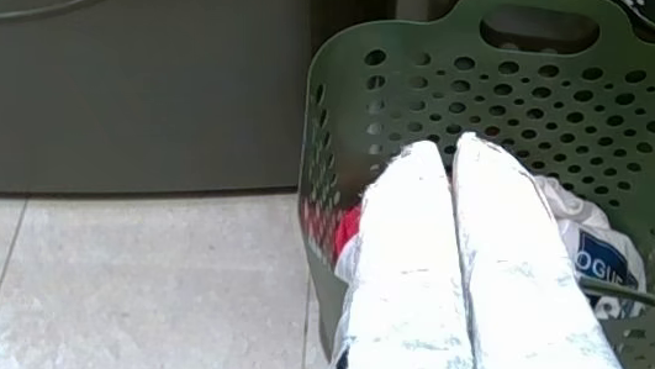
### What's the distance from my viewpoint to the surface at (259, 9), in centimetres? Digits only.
74.1

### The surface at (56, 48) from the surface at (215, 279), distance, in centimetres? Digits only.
29.7

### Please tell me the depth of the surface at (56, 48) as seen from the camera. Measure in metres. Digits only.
0.763

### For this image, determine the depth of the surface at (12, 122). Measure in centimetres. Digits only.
84.7

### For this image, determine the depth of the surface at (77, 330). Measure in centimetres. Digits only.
86.7

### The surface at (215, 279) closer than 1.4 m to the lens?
Yes

